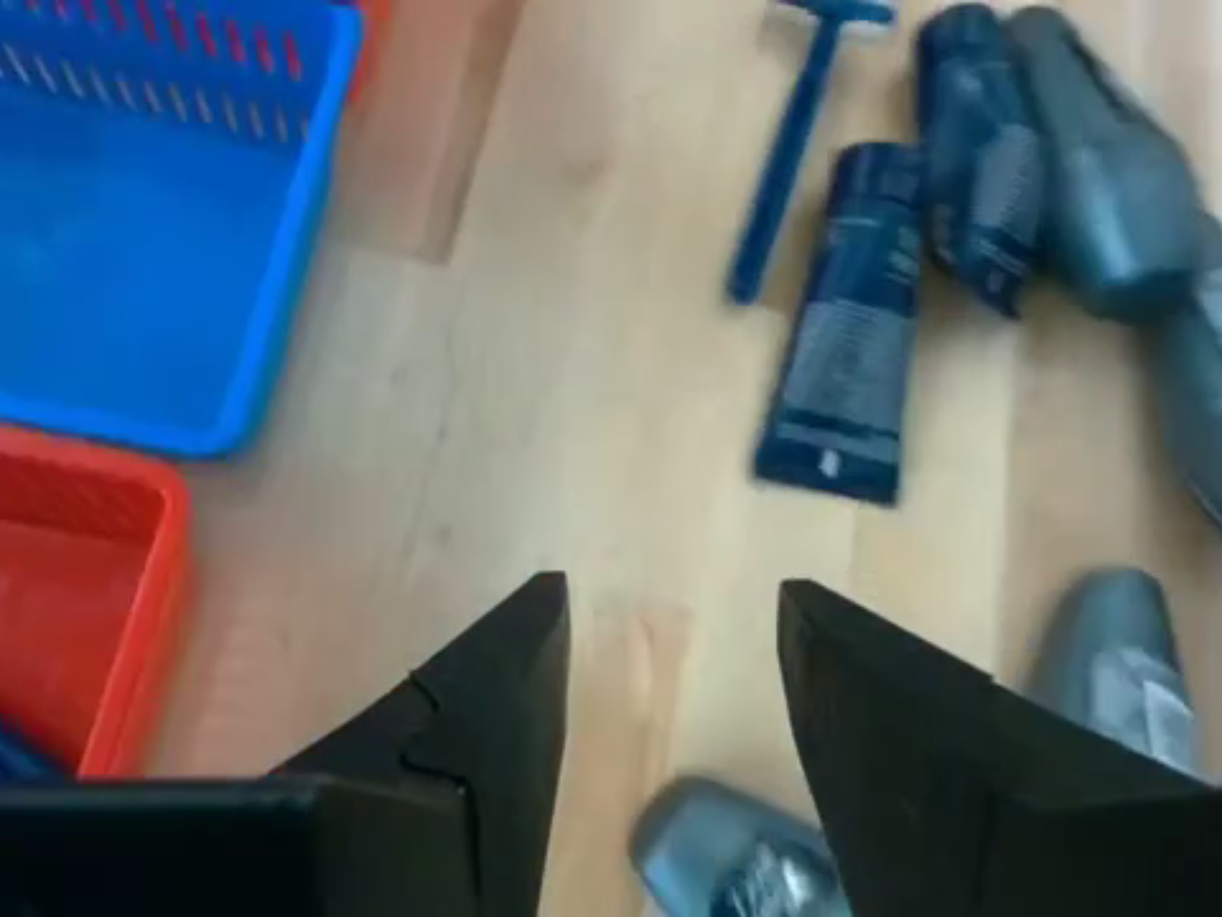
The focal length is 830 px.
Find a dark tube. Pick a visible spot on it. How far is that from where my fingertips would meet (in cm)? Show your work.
Where the fingertips would meet: at (676, 612), depth ≈ 11.0 cm
Dark tube: at (841, 322), depth ≈ 23.5 cm
Ahead = object depth - fingertip depth = 23.5 - 11.0 = 12.5 cm
Right of the fingertips ≈ 5.9 cm
Down from the fingertips ≈ -6.1 cm
Straight-line distance = √(ahead² + right² + down²) = √(12.5² + 5.9² + (-6.1)²) = 15.1 cm
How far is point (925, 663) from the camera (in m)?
0.079
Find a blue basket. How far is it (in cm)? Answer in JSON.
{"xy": [59, 217], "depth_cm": 22.2}
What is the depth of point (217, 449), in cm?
16.2
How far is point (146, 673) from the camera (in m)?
0.166
